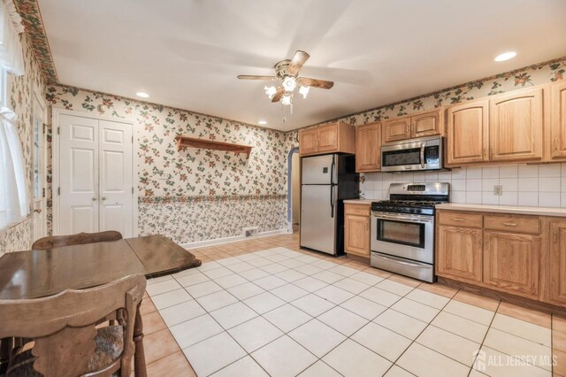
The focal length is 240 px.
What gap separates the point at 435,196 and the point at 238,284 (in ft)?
9.29

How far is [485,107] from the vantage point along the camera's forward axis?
2.68m

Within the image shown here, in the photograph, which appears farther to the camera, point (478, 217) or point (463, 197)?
point (463, 197)

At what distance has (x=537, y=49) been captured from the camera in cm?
231

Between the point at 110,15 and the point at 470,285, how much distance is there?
430 centimetres

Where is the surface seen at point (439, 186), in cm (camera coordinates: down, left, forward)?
(-3, -212, 323)

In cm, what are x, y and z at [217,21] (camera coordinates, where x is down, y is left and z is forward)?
(-138, 54, 197)

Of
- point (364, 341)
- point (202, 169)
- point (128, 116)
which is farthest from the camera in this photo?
point (202, 169)

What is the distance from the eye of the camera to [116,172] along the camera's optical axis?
11.8ft

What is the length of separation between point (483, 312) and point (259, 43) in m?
3.25

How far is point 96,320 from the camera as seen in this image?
2.63 feet

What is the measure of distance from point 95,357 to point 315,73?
3004 millimetres

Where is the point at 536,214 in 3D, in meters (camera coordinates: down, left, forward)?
(0.24, -2.34, 2.21)

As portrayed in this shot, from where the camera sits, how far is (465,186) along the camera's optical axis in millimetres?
3080

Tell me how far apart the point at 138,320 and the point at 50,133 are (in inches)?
135

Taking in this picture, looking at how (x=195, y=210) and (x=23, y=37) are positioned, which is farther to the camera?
(x=195, y=210)

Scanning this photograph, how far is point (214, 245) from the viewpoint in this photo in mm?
4555

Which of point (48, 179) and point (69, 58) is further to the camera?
point (48, 179)

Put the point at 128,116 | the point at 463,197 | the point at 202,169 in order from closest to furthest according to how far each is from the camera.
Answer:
1. the point at 463,197
2. the point at 128,116
3. the point at 202,169

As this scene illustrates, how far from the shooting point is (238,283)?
2799 millimetres

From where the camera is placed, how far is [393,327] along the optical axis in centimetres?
195

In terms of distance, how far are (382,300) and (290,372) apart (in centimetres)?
133

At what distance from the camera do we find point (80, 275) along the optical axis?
113 centimetres
